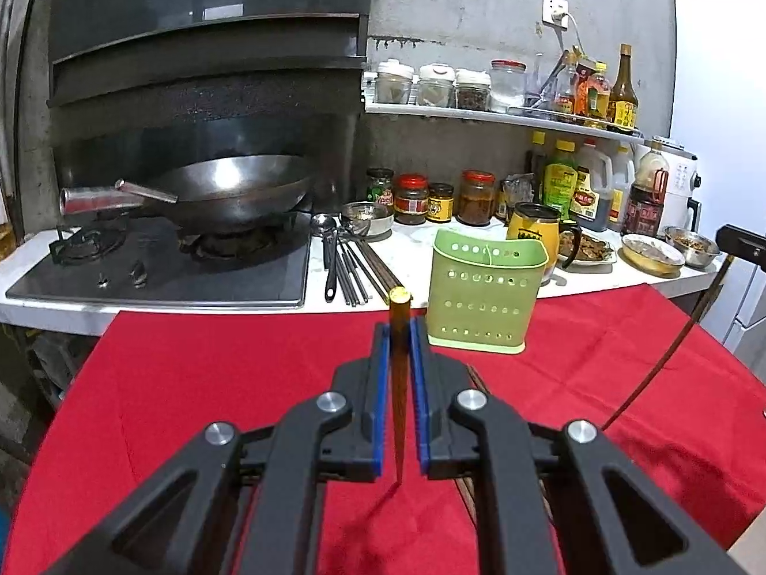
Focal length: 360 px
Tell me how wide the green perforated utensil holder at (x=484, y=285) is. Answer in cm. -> Looks like 13.0 cm.
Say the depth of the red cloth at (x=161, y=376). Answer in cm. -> About 34.0 cm from the camera.
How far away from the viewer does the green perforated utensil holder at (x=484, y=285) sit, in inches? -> 16.0 in, roughly.
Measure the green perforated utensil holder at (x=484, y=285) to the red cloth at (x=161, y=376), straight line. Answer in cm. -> approx 40.8 cm
